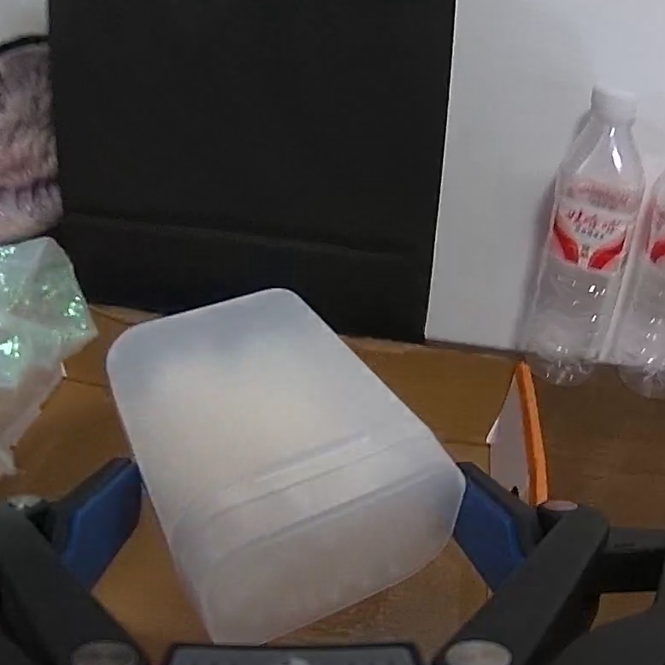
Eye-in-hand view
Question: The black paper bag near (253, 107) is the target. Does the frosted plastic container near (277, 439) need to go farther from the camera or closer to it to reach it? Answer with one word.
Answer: farther

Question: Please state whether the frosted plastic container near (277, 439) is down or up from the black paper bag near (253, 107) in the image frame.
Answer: down

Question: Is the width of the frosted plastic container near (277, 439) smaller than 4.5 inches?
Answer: yes

